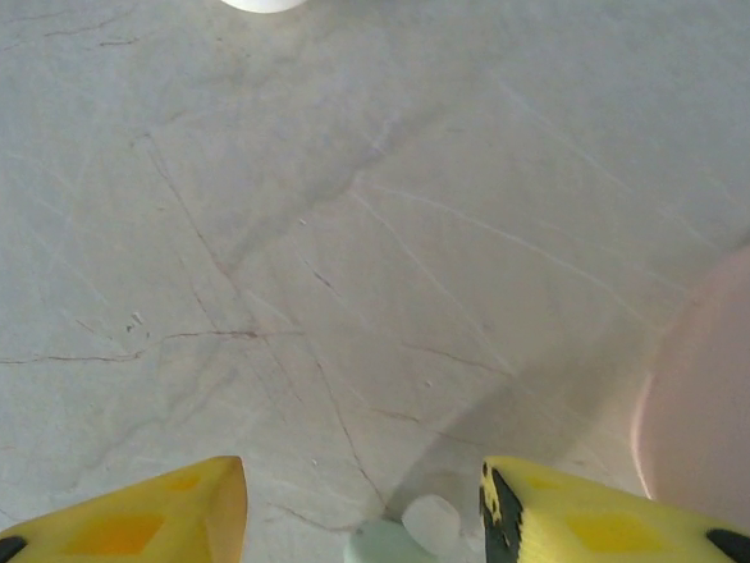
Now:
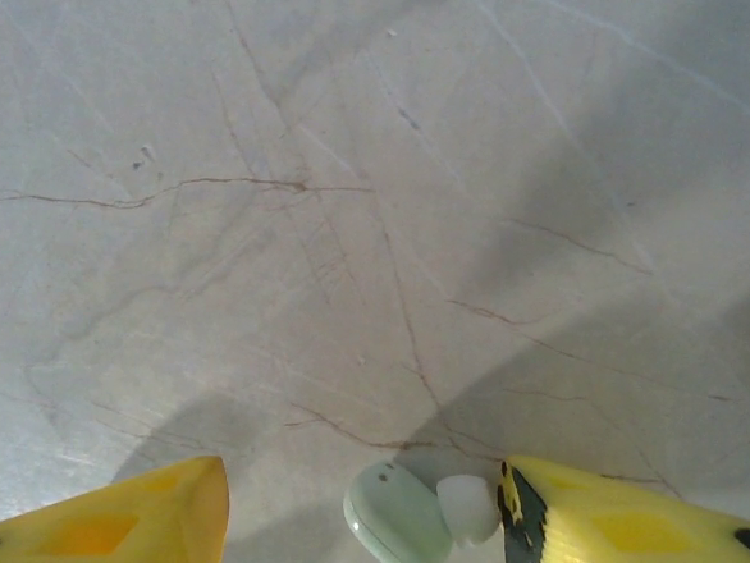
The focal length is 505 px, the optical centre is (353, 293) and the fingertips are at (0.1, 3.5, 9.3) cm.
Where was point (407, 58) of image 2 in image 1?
[315, 237]
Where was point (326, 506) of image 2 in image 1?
out of view
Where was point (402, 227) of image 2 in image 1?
[329, 358]
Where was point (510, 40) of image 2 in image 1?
[383, 221]
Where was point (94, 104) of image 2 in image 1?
[93, 285]
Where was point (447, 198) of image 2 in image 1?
[358, 334]
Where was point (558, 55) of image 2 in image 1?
[417, 228]
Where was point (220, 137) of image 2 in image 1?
[190, 303]
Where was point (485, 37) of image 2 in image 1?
[366, 220]
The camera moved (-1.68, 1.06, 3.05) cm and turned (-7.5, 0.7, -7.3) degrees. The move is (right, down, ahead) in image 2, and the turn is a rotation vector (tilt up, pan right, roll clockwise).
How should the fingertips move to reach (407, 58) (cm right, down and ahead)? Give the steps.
Same point in image 1: (315, 237)
Lens distortion: small
Without the rotation = (315, 237) rotated by (7.5, -0.7, 7.3) degrees = (320, 164)
Parallax in y = 164 - 58 = 106 px
Pixels from centre = 164 - 293 = -129 px
Depth = (focal length × move down - pixels from centre × move ahead) / parallax = (505 × 1.06 - (-129) × 3.05) / 106 = (535.3 - (-393.45)) / 106 = 928.75 / 106 = 8.8 cm
Right of the camera = (x - centre x) × depth / focal length = (407 - 353) × 8.8 / 505 = 0.9 cm
Down from the camera = (y - centre y) × depth / focal length = (58 - 293) × 8.8 / 505 = -4.1 cm
From the fingertips = (right, down, depth) - fingertips = (0.9, -4.1, 8.8) - (0.1, 3.5, 9.3) = (0.8, -7.6, -0.5) cm
Would closing now pinch that exact spot? no
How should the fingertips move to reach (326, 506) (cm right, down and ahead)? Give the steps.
Same point in image 1: out of view, so can't triangulate
Depth ≈ 10.7 cm
Right of the camera = (x - centre x) × depth / focal length = (326 - 353) × 10.7 / 505 = -0.6 cm
Down from the camera = (y - centre y) × depth / focal length = (506 - 293) × 10.7 / 505 = 4.5 cm
From the fingertips = (right, down, depth) - fingertips = (-0.6, 4.5, 10.7) - (0.1, 3.5, 9.3) = (-0.7, 1.0, 1.4) cm
Would closing now pinch that exact spot? maybe
